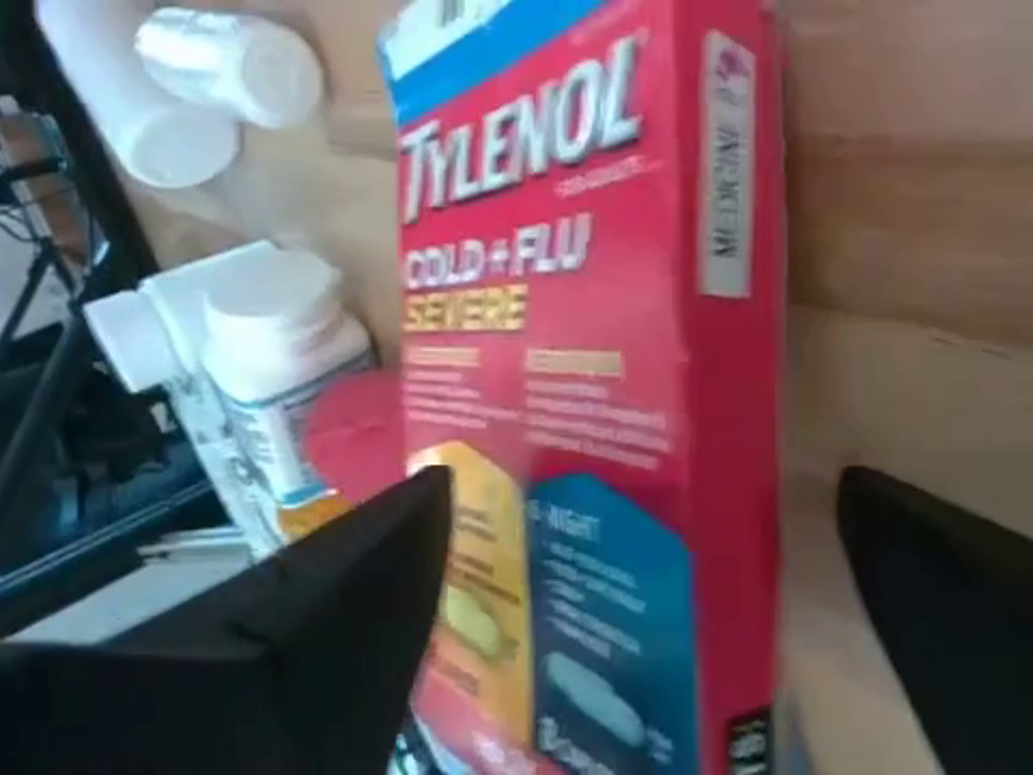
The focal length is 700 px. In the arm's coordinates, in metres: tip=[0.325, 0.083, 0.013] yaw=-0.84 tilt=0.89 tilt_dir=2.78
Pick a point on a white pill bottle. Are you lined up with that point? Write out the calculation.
White pill bottle: at (289, 343)
Going straight down, the gripper lands at: (668, 505)
Offset right in the image ~ -0.148 m
Offset up in the image ~ -0.048 m (measured parallel to the ground, though from here the point appears above the landing spot)
Image right, in the arm's axes = (cos(yaw), sin(yaw)) = (cos(-0.84), sin(-0.84)) = (0.667, -0.745)
Image up, in the arm's axes = (-sin(yaw), cos(yaw)) = (0.745, 0.667)
Move = offset right * image right + offset up * image up = -0.148 * (0.667, -0.745) + (-0.048) * (0.745, 0.667) = (-0.134, 0.078) m
New position = tip + move = (0.325, 0.083) + (-0.134, 0.078) = (0.191, 0.161) m
Length of the move = sqrt((-0.134)**2 + 0.078**2) = 0.155 m
Lined up (within 0.02 m)? 0.155 >= 0.02, so no
